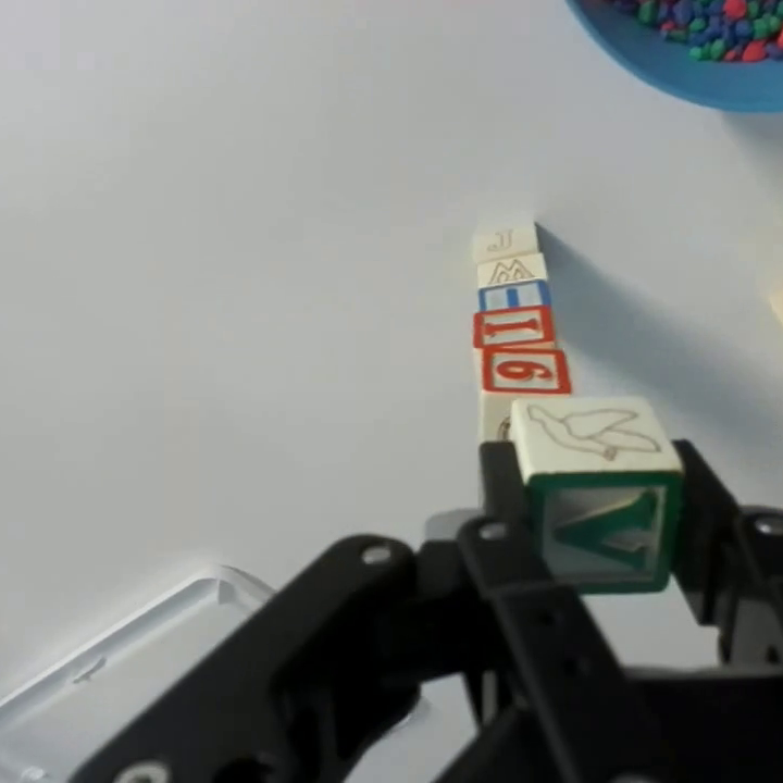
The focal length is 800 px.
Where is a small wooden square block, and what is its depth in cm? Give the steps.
Pixel: (595, 533)
Endpoints: (594, 397), (600, 594)
Size in the image = √((600 - 594)² + (594 - 397)²) = 197 px
Real size ≈ 4.0 cm
Depth = focal length · real size / size in the image = 800 · 4.0 / 197 = 16.2 cm
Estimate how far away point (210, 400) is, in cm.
45.2
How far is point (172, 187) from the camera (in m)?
0.38
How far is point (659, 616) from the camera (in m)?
0.56
